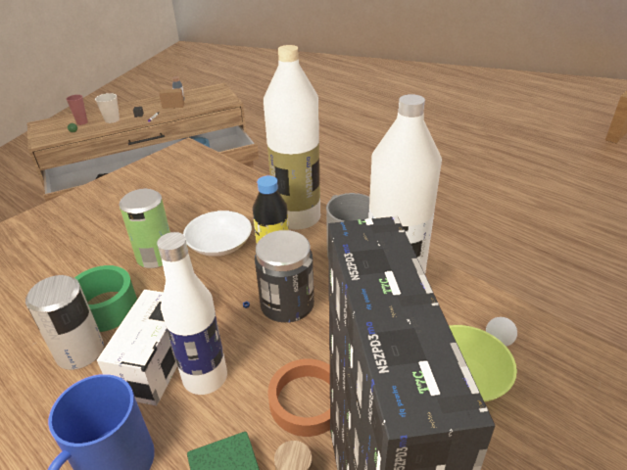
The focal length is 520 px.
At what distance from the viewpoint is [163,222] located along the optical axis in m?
0.827

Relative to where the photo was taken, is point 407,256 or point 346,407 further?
point 346,407

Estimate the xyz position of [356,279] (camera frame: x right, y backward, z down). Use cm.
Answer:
(3.1, -37.4, 3.2)

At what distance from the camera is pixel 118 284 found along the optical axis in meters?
0.809

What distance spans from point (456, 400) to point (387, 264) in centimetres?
11.9

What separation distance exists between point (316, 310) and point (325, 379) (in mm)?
128

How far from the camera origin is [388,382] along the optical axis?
0.305 m

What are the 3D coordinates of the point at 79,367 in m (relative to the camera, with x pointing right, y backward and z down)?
(-0.318, -0.696, 0.181)

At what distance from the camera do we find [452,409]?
290 mm

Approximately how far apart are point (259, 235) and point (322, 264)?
0.397 ft

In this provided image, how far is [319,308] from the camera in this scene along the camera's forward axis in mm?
781

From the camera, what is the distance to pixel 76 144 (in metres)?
2.088

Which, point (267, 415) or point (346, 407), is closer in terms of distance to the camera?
point (346, 407)

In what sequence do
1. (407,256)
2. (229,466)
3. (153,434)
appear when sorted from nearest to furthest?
(407,256), (229,466), (153,434)

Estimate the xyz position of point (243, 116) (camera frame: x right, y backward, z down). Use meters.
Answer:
(-0.319, -2.351, -0.542)

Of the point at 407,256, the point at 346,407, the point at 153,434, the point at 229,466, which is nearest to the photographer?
the point at 407,256

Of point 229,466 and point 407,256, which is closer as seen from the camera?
point 407,256

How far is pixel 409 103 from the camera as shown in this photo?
2.010 ft

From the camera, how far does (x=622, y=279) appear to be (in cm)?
202.5

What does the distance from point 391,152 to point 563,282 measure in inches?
65.10

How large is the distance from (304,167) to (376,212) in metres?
0.213

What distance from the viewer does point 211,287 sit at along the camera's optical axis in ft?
2.703

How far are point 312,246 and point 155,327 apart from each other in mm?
329
